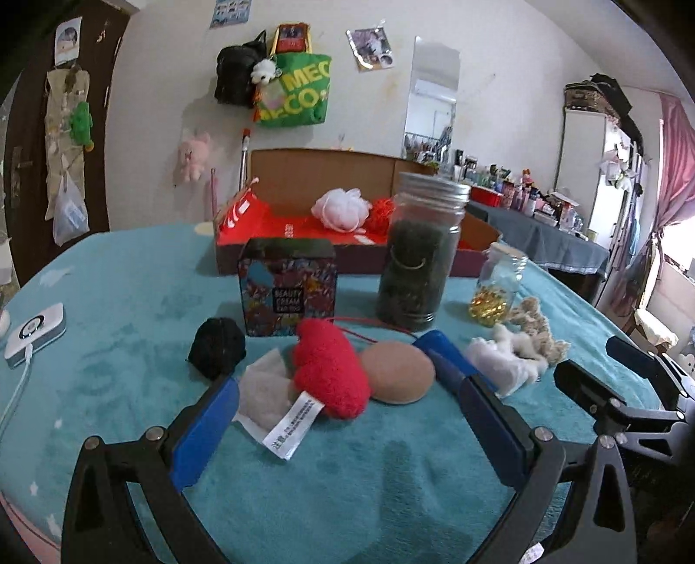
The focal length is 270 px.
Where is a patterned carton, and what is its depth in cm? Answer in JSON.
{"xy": [289, 286], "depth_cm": 17.8}
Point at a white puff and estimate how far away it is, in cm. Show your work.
Pixel: (341, 209)
Opposite edges: (325, 192), (361, 226)
Size in pixels = sqrt((361 - 325)^2 + (226 - 192)^2) = 50 px
Physical size ≈ 8.1 cm
Depth = focal length * physical size / size in pixels = 270 * 8.1 / 50 = 43.7 cm
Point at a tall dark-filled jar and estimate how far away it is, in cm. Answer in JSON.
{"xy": [419, 250], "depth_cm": 18.7}
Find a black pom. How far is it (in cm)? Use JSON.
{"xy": [216, 347], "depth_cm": 13.9}
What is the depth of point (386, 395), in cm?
15.2
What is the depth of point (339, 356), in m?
0.145
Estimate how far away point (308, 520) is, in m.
0.087
